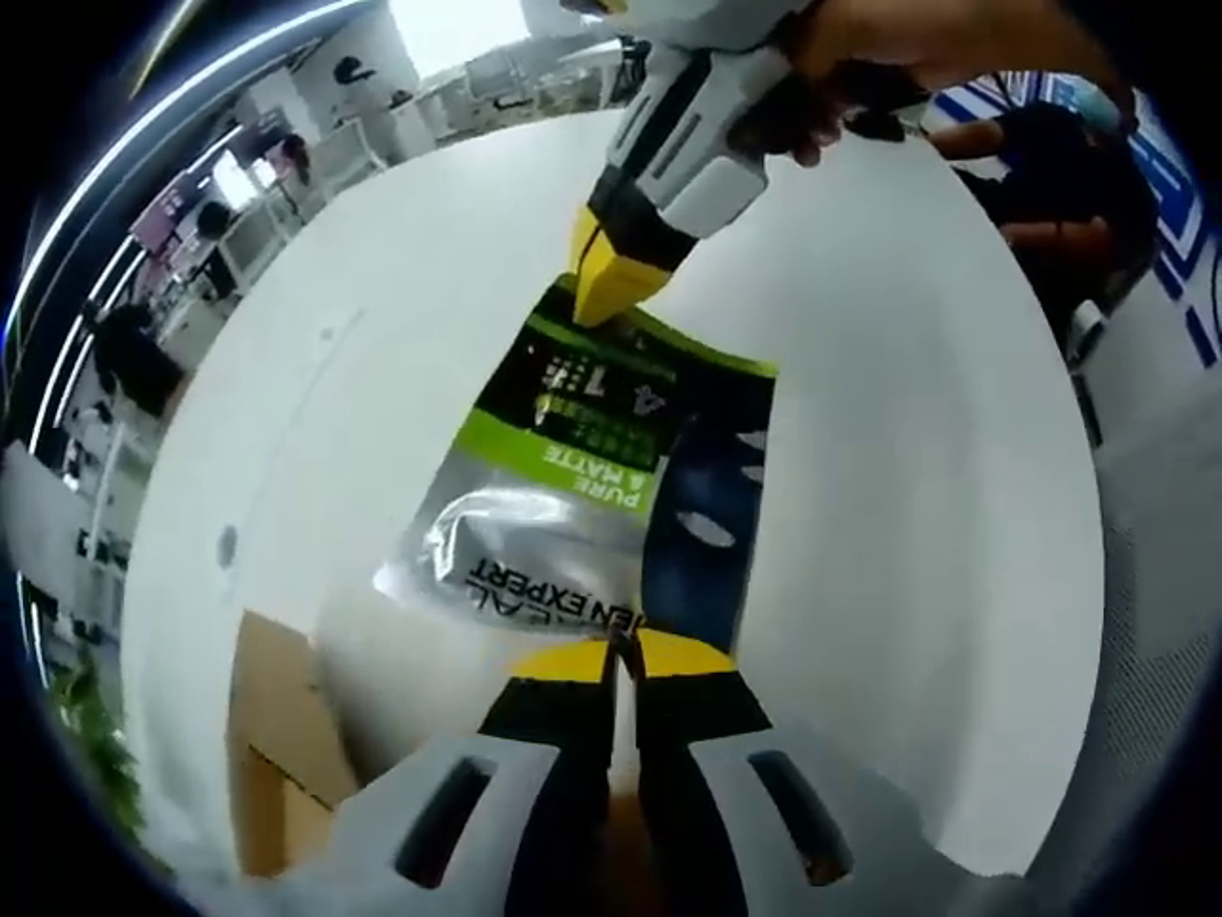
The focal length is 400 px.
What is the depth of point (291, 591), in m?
0.175
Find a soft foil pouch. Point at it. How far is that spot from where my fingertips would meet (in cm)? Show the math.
Where the fingertips would meet: pixel (618, 610), depth ~ 12.4 cm
Soft foil pouch: pixel (592, 505), depth ~ 14.8 cm
Ahead = object depth - fingertip depth = 14.8 - 12.4 = 2.4 cm
Right of the fingertips ~ -1.0 cm
Down from the fingertips ~ -3.2 cm
Total distance = sqrt(ahead**2 + right**2 + down**2) = sqrt(2.4**2 + (-1.0)**2 + (-3.2)**2) = 4.1 cm
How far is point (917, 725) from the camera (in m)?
0.100
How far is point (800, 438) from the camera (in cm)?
16.4
